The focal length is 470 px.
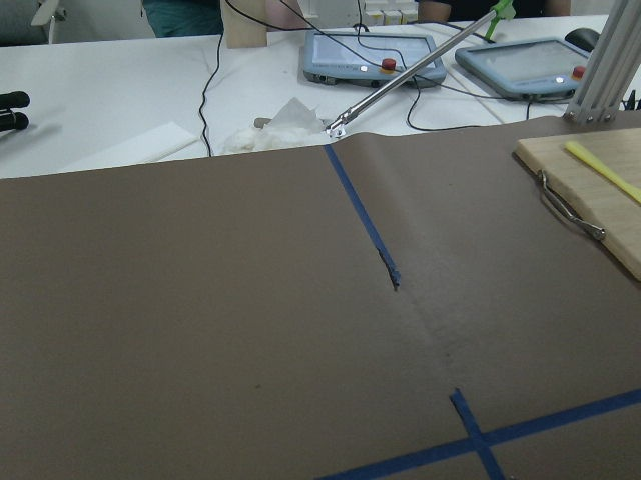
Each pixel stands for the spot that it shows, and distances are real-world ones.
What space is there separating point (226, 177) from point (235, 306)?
7.54 inches

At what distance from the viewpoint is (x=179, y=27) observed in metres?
1.317

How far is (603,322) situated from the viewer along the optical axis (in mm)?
411

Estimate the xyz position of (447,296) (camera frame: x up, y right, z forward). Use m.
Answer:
(-0.049, 0.115, 0.425)

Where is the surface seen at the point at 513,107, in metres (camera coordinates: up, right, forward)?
(0.269, 0.382, 0.925)

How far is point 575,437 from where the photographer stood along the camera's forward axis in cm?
33.3

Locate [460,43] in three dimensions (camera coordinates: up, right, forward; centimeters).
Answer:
(48.3, 33.7, 112.6)

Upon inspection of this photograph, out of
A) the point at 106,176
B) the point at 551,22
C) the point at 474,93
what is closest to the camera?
the point at 106,176

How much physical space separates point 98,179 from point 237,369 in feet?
0.994

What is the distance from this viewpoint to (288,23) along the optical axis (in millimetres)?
1280

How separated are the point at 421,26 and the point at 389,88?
1.541 feet

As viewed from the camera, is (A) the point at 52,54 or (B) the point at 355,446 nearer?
(B) the point at 355,446

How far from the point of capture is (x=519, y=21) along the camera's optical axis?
1.307 m

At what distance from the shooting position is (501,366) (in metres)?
0.374

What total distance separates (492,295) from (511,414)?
11.7 centimetres

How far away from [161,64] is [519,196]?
80.9 centimetres

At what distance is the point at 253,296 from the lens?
415 mm

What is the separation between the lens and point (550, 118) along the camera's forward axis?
26.30 inches

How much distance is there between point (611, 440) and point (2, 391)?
0.443 meters

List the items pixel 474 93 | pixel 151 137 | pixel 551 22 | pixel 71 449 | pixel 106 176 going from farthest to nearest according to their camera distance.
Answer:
1. pixel 551 22
2. pixel 474 93
3. pixel 151 137
4. pixel 106 176
5. pixel 71 449

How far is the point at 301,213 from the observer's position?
50.1 cm

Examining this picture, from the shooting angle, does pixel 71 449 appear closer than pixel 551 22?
Yes

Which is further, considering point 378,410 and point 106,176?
point 106,176
